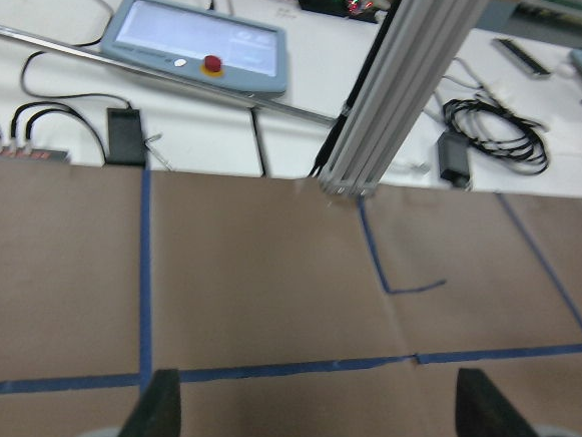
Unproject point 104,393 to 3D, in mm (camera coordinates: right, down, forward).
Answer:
(-147, 138, 366)

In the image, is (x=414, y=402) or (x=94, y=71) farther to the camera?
(x=94, y=71)

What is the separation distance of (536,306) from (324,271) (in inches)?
8.02

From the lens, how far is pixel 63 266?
404 millimetres

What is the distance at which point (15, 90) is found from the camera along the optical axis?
0.607m

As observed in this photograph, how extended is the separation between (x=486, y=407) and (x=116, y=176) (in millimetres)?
363

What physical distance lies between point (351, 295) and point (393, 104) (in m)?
0.191

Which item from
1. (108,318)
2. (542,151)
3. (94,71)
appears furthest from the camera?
(542,151)

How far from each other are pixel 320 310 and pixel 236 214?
0.371ft

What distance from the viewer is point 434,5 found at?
41.0cm

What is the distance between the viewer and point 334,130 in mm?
464

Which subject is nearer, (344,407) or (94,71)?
(344,407)

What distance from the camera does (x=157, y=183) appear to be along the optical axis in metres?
0.413

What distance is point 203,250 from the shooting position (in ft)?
1.348

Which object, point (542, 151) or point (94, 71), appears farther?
point (542, 151)

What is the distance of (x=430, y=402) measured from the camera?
1.368 ft

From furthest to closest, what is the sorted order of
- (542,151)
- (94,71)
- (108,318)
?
(542,151) → (94,71) → (108,318)

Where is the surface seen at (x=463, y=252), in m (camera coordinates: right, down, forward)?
(0.162, 0.032, 0.440)

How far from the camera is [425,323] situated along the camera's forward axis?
0.424m

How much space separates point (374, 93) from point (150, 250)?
0.257 metres

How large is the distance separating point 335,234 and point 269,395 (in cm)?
15.2

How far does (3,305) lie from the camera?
394 mm

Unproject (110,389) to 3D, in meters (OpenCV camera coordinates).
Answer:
(-0.143, 0.135, 0.369)
